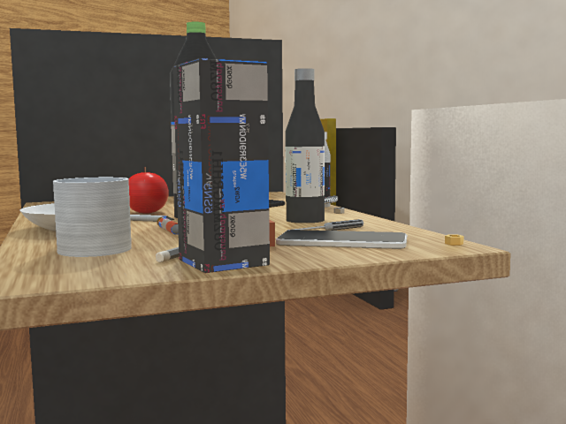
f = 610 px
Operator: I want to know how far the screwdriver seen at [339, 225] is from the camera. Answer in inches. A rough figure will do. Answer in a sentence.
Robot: The distance from the camera to the screwdriver seen at [339, 225] is 34 inches.
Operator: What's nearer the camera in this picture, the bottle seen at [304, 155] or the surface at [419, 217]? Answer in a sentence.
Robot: Of the bottle seen at [304, 155] and the surface at [419, 217], nearest the camera position is the bottle seen at [304, 155].
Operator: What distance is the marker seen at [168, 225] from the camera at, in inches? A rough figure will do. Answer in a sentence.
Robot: Seen from the camera, the marker seen at [168, 225] lies at a depth of 33 inches.
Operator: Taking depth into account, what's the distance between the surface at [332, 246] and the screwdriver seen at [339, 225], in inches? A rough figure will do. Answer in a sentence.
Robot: The direct distance between the surface at [332, 246] and the screwdriver seen at [339, 225] works out to 5 inches.
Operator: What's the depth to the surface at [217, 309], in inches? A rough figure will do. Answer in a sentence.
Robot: From the lens, the surface at [217, 309] is about 56 inches away.
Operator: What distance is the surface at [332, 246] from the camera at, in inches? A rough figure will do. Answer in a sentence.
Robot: The camera is separated from the surface at [332, 246] by 29 inches.
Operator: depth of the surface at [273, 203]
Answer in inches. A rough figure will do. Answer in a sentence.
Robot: The distance between the lens and the surface at [273, 203] is 45 inches.
